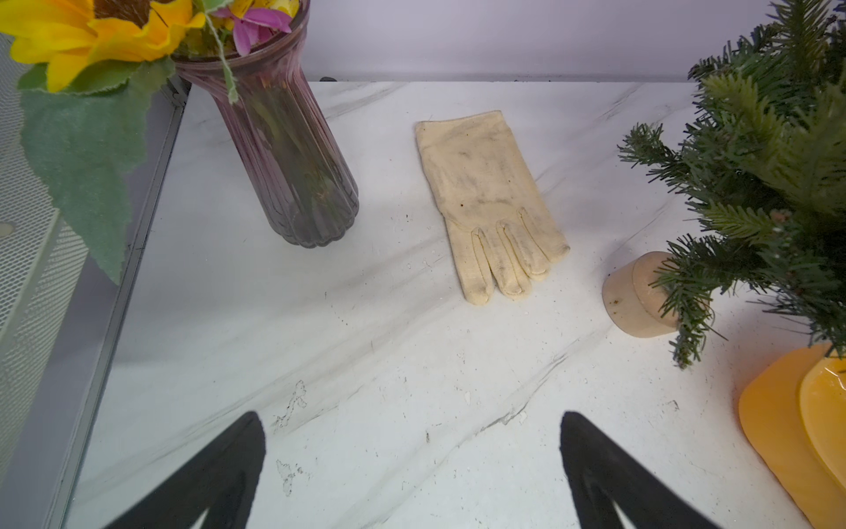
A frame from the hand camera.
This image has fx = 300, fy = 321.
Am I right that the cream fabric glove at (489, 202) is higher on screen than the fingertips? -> Yes
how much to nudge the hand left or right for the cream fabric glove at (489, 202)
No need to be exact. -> 9 centimetres to the right
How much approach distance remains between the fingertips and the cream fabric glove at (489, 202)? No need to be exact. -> About 30 centimetres
